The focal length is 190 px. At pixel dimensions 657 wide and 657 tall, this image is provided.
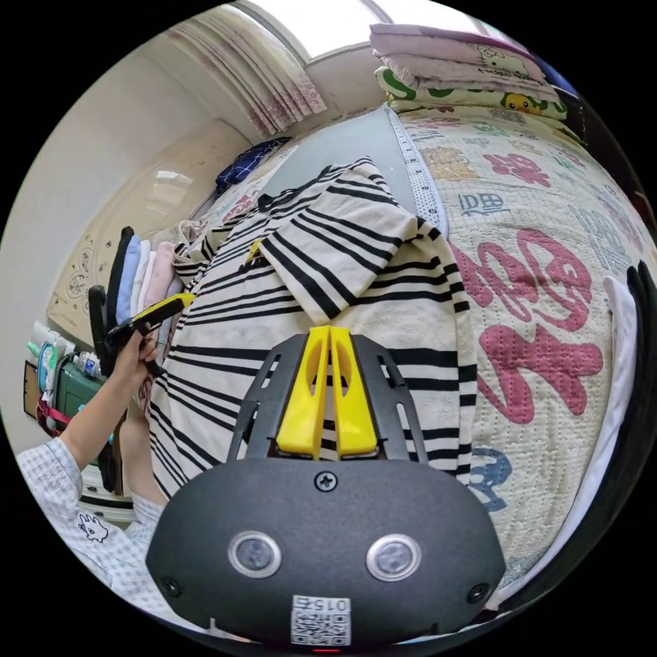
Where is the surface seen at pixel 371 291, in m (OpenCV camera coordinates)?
(0.040, -0.040, 0.178)

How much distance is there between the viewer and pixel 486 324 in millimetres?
140

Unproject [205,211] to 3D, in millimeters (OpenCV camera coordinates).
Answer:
(-845, -835, 999)

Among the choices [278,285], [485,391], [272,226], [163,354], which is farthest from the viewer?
[163,354]

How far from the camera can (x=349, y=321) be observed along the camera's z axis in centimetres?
17.7

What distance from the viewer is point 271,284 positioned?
9.89 inches

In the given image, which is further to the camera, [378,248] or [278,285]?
[278,285]

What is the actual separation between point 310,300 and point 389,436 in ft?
0.51

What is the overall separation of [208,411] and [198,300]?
251mm

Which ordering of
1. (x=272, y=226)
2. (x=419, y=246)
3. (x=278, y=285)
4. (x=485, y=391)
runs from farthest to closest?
1. (x=272, y=226)
2. (x=278, y=285)
3. (x=419, y=246)
4. (x=485, y=391)

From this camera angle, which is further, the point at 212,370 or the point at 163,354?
the point at 163,354

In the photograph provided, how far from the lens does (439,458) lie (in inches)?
4.38

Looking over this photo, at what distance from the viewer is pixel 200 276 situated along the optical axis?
1.440 feet

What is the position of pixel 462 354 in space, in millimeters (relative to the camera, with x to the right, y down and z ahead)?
(104, 16, 131)

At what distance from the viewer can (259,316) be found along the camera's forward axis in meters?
0.24

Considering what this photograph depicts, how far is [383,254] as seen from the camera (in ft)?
0.57

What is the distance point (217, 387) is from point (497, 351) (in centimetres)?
31.6

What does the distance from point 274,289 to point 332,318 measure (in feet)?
0.34

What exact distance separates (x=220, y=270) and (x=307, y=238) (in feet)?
0.74

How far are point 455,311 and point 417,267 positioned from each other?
0.175 feet

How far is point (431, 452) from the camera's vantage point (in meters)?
0.11

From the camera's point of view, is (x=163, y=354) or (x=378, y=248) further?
(x=163, y=354)

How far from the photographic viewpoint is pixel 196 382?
0.832ft
